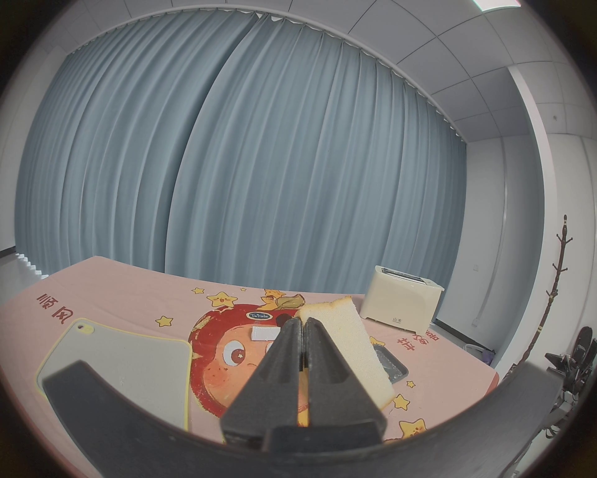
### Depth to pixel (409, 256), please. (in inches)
Estimated at 55.0 inches.

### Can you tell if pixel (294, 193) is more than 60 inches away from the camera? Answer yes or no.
no

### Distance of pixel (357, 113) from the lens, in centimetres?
About 102.8 centimetres from the camera.

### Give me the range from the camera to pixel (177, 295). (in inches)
Pixel (177, 295) sits about 13.9 inches away.

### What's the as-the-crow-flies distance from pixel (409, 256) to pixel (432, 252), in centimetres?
Roughly 44.0 centimetres in a straight line.

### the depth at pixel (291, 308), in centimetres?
45.3 centimetres or so.

